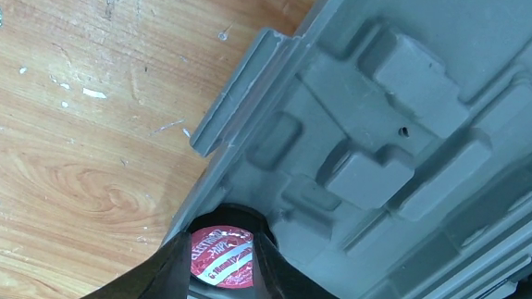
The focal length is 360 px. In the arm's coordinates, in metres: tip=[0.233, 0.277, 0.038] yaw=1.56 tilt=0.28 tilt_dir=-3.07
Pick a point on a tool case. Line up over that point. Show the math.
Tool case: pixel (375, 130)
Going straight down, the gripper lands at: (220, 237)
Gap right in the image: about 0.060 m
Gap up in the image: about 0.044 m
Image right, in the arm's axes = (cos(yaw), sin(yaw)) = (cos(1.56), sin(1.56)) = (0.011, 1.000)
Image up, in the arm's axes = (-sin(yaw), cos(yaw)) = (-1.000, 0.011)
Move = gap right * image right + gap up * image up = 0.060 * (0.011, 1.000) + 0.044 * (-1.000, 0.011) = (-0.043, 0.060) m
Target = tip + move = (0.233, 0.277) + (-0.043, 0.060) = (0.190, 0.337) m
Length of the move = sqrt((-0.043)^2 + 0.060^2) = 0.074 m
Lined up already (within 0.02 m)? 0.074 >= 0.02, so no
